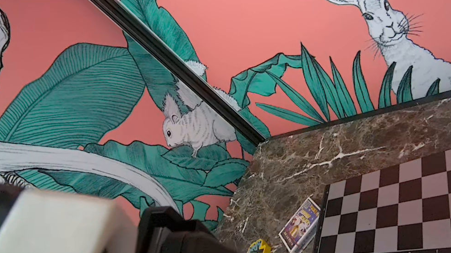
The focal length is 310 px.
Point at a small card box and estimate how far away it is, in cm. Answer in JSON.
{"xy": [298, 225], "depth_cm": 55.7}
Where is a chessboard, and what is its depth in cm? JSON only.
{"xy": [425, 203], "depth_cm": 39.0}
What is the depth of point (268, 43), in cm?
66.0
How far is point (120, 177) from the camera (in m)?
0.747
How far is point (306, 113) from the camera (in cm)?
78.3
